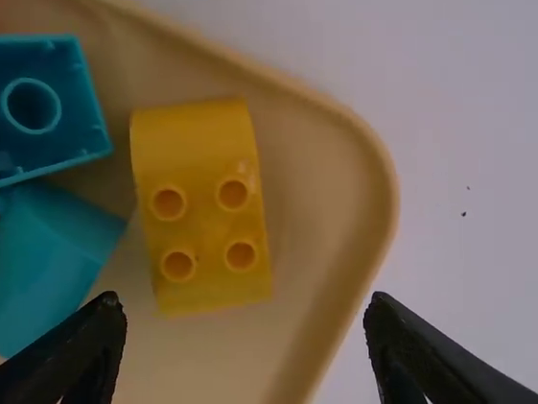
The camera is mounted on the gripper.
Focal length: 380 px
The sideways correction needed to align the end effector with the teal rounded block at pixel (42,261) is 4.9 cm to the left.
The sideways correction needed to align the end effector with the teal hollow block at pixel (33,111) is 5.3 cm to the left.
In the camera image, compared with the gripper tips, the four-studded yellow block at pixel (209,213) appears higher.
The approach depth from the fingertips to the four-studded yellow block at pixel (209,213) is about 1.3 cm.
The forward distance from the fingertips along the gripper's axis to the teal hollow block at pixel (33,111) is 2.2 cm.
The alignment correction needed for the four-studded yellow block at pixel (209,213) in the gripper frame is 0.9 cm to the left and 2.2 cm up.
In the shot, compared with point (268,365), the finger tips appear higher.
